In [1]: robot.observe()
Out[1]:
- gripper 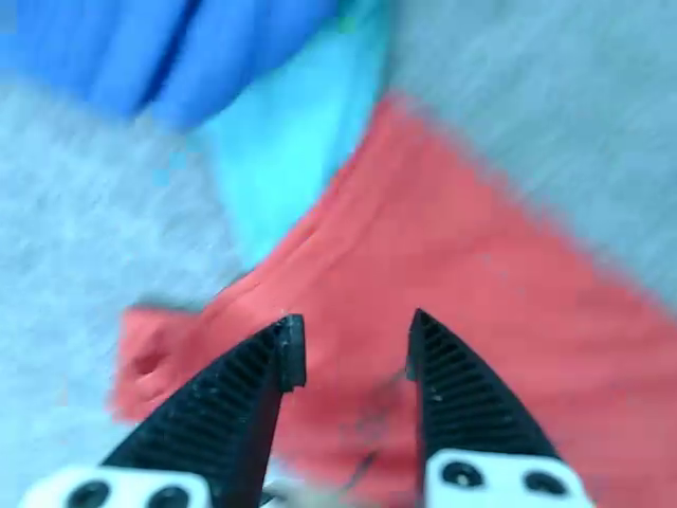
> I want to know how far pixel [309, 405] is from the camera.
23 cm
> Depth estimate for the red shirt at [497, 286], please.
21 cm
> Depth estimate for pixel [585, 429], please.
23 cm
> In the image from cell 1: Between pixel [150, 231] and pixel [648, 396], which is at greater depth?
pixel [648, 396]
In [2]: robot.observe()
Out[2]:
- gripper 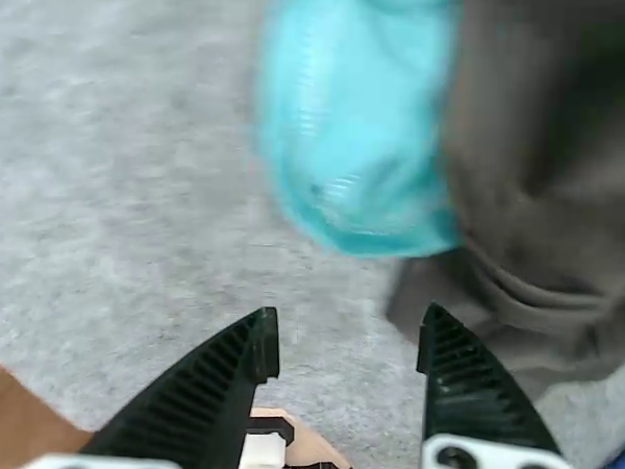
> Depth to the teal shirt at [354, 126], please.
14 cm
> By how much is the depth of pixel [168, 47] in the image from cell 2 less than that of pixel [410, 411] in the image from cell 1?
9 cm
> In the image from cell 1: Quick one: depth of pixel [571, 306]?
21 cm
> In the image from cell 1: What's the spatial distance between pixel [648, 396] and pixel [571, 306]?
7 cm
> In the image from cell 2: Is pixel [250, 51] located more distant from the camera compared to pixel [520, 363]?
nope
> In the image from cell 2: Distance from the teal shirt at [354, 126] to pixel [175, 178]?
7 cm
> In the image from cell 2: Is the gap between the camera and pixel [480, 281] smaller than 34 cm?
yep
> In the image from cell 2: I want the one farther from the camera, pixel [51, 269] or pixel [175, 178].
pixel [51, 269]
